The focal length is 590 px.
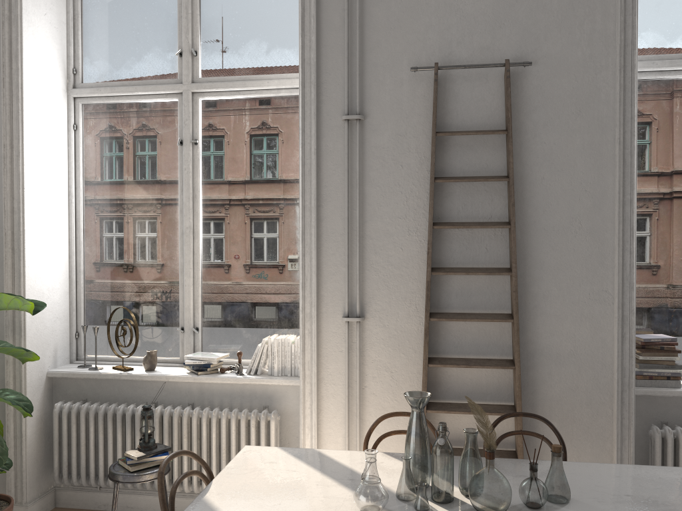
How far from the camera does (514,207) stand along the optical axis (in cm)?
320

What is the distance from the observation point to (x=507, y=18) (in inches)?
129

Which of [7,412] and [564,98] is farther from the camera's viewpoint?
[7,412]

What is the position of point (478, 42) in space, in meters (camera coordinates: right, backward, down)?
(0.77, -3.31, -1.22)

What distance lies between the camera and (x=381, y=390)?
3.43 m

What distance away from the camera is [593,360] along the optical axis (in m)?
3.25

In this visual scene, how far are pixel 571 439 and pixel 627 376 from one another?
46 centimetres

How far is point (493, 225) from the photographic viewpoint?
3225 mm

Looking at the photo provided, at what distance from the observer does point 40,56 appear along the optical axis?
3.90 m

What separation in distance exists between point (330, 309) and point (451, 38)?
1.69 meters

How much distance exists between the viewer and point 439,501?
226 centimetres

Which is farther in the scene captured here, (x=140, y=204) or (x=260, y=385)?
(x=140, y=204)

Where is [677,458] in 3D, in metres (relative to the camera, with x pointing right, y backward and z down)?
(1.90, -3.33, 1.11)

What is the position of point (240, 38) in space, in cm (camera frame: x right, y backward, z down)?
(-69, -404, -152)

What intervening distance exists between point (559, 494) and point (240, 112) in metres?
3.03

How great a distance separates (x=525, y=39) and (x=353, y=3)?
3.27 feet

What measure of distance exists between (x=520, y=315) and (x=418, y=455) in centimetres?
125

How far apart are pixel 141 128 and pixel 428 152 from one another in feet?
6.84

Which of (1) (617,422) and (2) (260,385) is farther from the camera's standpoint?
(2) (260,385)

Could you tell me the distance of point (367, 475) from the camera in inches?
86.3

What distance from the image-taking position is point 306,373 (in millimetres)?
3486

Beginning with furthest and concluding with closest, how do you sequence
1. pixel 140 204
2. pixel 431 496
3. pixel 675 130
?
pixel 140 204 > pixel 675 130 > pixel 431 496

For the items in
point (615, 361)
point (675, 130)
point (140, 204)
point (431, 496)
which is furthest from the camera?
point (140, 204)
